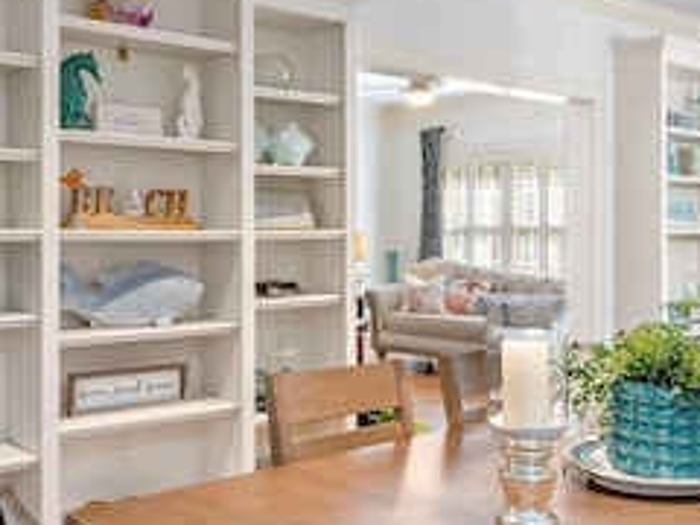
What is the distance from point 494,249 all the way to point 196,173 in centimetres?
661

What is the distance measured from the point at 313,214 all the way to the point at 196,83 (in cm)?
80

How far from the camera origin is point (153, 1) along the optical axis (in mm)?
3248

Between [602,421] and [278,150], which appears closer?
[602,421]

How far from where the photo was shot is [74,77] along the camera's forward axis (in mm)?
2930

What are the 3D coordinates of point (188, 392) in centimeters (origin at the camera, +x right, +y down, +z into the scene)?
(-62, 49, 336)

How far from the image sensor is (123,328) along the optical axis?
3036 mm

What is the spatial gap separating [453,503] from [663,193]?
13.3 feet

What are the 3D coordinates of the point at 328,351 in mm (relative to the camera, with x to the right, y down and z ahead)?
(-106, 364, 3757)

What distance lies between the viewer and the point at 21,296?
9.29 feet

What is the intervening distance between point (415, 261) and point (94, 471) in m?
7.42

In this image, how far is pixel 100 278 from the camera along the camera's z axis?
3138 mm

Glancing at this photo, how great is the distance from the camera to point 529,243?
945 cm

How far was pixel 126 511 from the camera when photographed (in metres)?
1.51

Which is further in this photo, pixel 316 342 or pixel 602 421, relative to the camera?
pixel 316 342

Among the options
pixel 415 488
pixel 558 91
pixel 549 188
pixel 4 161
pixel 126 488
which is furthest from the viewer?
pixel 549 188

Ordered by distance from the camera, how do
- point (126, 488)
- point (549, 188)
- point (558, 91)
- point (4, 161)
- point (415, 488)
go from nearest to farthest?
1. point (415, 488)
2. point (4, 161)
3. point (126, 488)
4. point (558, 91)
5. point (549, 188)

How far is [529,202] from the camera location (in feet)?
30.9

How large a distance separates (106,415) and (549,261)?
6.85 metres

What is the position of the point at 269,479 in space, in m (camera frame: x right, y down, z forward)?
(-0.16, 0.41, 1.71)

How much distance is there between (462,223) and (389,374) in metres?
7.86

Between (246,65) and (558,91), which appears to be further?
(558,91)

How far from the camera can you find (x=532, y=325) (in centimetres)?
771
